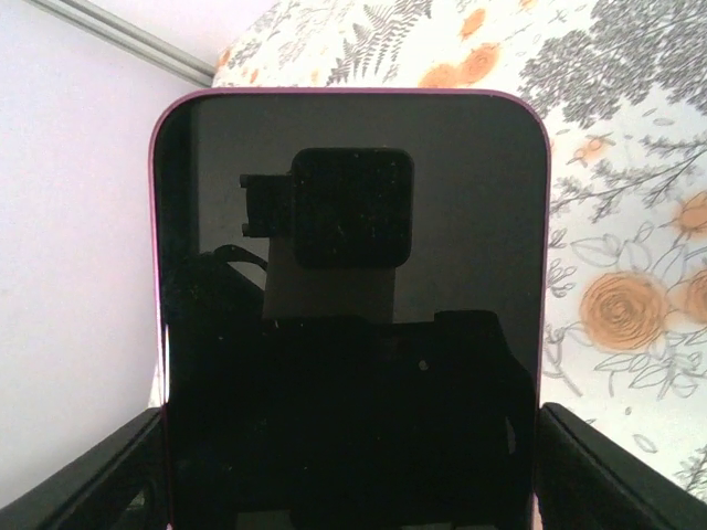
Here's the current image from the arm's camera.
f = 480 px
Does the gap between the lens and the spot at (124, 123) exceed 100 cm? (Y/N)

N

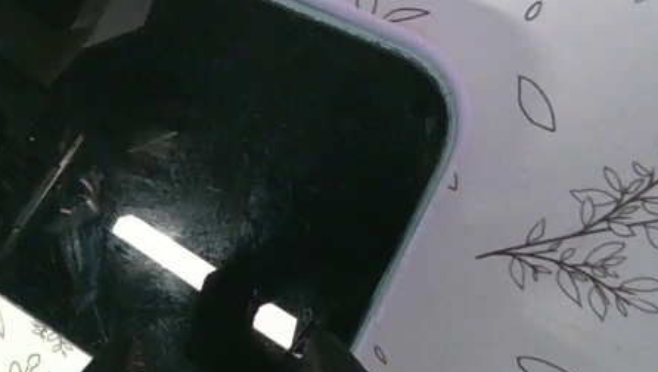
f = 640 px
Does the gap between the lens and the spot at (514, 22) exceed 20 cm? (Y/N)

N

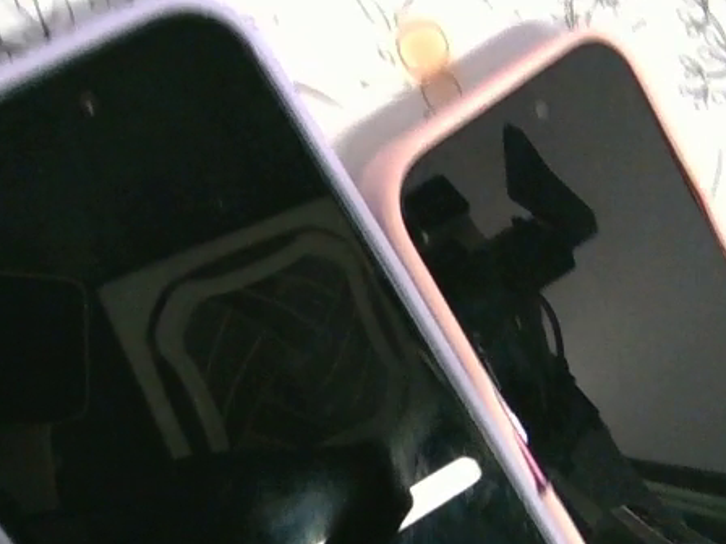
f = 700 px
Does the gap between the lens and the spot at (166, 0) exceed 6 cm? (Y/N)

Y

